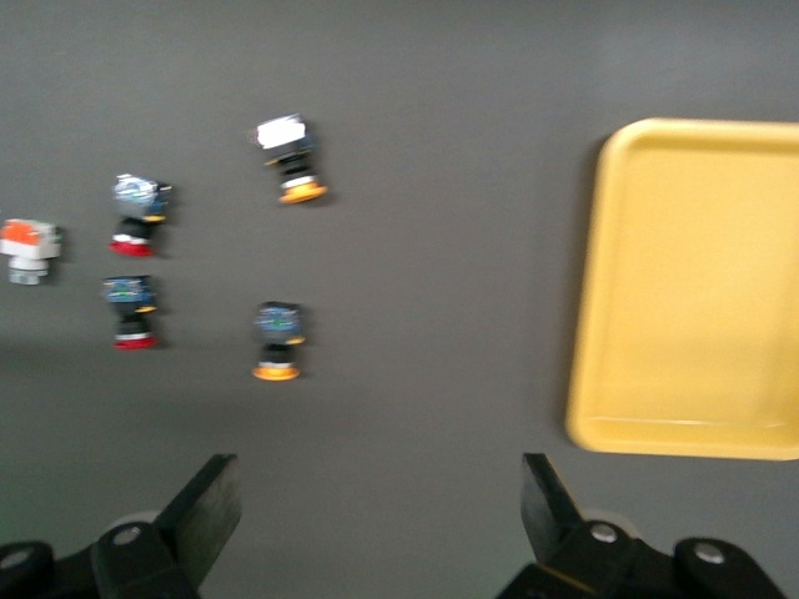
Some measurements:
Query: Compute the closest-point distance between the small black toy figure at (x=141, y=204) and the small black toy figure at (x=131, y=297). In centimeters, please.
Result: 2.3 centimetres
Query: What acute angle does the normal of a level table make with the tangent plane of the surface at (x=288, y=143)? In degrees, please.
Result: 88°
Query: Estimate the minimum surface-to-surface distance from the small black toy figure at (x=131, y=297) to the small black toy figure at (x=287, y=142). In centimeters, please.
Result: 16.8 centimetres
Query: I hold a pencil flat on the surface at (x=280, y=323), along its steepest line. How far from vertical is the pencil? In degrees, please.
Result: 79°
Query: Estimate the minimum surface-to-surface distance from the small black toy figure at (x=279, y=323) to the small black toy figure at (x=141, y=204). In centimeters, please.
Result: 12.2 centimetres
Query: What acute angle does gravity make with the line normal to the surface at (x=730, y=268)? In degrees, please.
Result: 1°
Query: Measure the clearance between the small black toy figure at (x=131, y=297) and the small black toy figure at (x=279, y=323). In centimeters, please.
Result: 11.0 centimetres
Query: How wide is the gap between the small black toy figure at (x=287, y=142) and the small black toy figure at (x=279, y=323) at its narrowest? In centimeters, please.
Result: 10.1 centimetres
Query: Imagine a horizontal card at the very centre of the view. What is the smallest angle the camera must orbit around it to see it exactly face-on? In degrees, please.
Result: 13°
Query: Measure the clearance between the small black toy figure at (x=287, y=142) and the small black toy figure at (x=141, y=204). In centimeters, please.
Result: 10.4 centimetres
